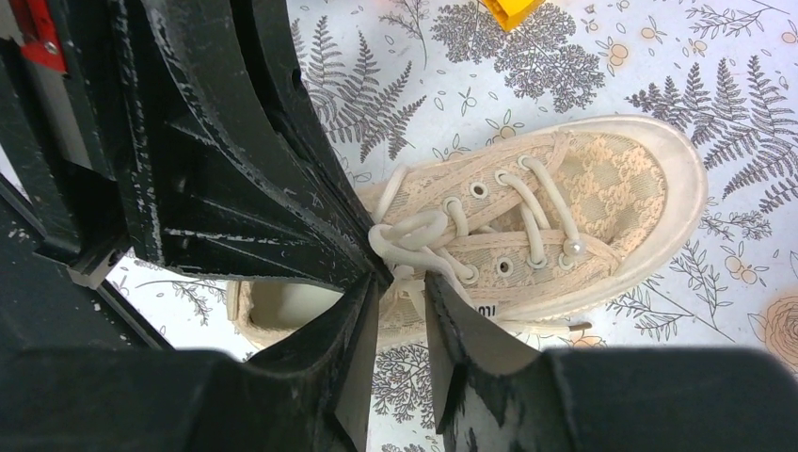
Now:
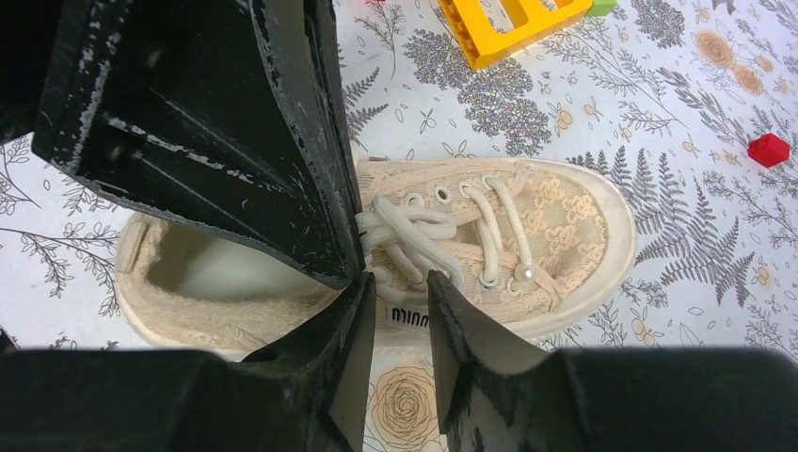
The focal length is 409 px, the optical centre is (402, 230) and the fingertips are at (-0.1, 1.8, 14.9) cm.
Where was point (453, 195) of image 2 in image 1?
[489, 187]
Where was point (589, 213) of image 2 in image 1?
[643, 166]
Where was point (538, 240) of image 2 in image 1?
[593, 203]
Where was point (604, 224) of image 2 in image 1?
[662, 175]
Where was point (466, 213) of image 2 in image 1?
[505, 201]
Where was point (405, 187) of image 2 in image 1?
[440, 194]
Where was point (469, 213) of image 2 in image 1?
[509, 200]
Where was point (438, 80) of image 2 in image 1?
[472, 54]
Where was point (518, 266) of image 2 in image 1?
[566, 241]
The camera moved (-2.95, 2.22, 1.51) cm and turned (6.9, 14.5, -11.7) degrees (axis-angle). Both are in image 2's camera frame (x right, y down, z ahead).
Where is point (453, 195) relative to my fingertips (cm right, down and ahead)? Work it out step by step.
Match in image 1: (489, 187)
Lens distortion: small
Without the rotation = (489, 187) rotated by (-6.9, -14.5, 11.7) degrees = (386, 244)
Disparity in x = 386 − 453 = -67 px
Pixels from centre = 386 − 402 = -16 px
Depth = (focal length × move right − pixels from centre × move ahead) ÷ disparity = (409 × (-2.95) − (-16) × 1.51) ÷ (-67) = (-1206.55 − (-24.16)) ÷ (-67) = -1182.39 ÷ (-67) = 17.6 cm
Right of the camera = (x − centre x) × depth ÷ focal length = (453 − 402) × 17.6 ÷ 409 = 2.2 cm
Down from the camera = (y − centre y) × depth ÷ focal length = (195 − 230) × 17.6 ÷ 409 = -1.5 cm
Offset = (right, down, depth) − fingertips = (2.2, -1.5, 17.6) − (-0.1, 1.8, 14.9) = (2.3, -3.3, 2.7) cm
Is that point where the fingertips would close? no
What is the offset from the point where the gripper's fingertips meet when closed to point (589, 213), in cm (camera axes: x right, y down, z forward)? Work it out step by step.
Match in image 1: (643, 166)
Lens distortion: small
Without the rotation = (643, 166) rotated by (-6.9, -14.5, 11.7) degrees = (521, 254)
Disparity in x = 521 − 589 = -68 px
Pixels from centre = 521 − 402 = 119 px
Depth = (focal length × move right − pixels from centre × move ahead) ÷ disparity = (409 × (-2.95) − 119 × 1.51) ÷ (-68) = (-1206.55 − 179.69) ÷ (-68) = -1386.24 ÷ (-68) = 20.4 cm
Right of the camera = (x − centre x) × depth ÷ focal length = (589 − 402) × 20.4 ÷ 409 = 9.3 cm
Down from the camera = (y − centre y) × depth ÷ focal length = (213 − 230) × 20.4 ÷ 409 = -0.8 cm
Offset = (right, down, depth) − fingertips = (9.3, -0.8, 20.4) − (-0.1, 1.8, 14.9) = (9.4, -2.6, 5.5) cm
Is that point where the fingertips would close? no
